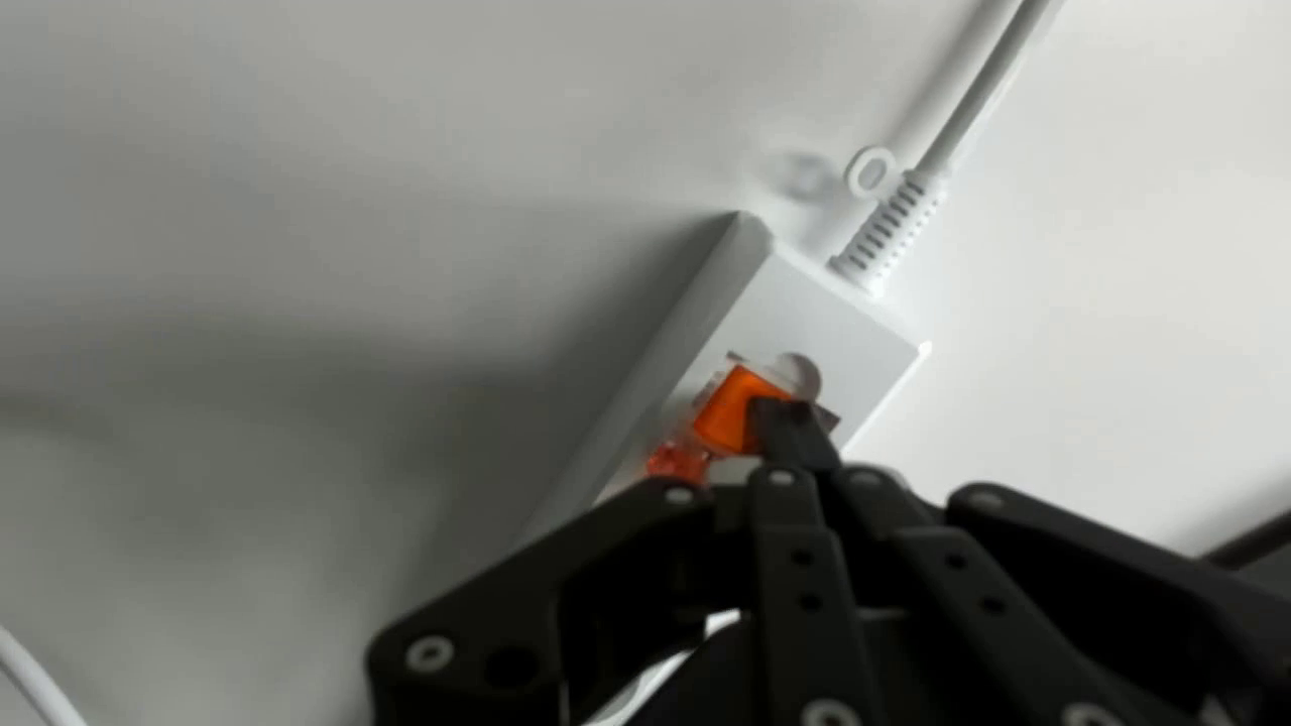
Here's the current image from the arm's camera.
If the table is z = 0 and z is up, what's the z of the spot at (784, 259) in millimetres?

36 mm.

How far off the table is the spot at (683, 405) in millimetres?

36 mm.

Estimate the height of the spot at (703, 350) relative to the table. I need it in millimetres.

36 mm.

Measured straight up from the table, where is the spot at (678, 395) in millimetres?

36 mm.

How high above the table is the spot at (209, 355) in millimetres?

0 mm.

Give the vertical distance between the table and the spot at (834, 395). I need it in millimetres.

36 mm.

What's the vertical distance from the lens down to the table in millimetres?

194 mm.

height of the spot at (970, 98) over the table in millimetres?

0 mm.

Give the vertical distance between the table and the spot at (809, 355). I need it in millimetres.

36 mm.

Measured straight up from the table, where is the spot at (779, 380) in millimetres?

36 mm.

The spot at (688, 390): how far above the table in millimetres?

36 mm.

